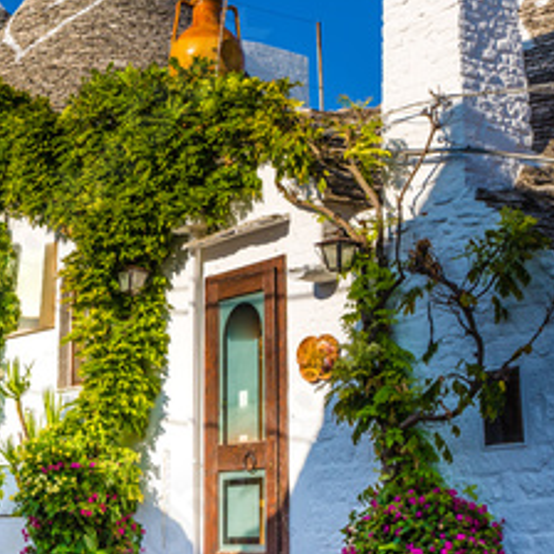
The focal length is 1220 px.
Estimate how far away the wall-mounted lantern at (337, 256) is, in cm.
804.7
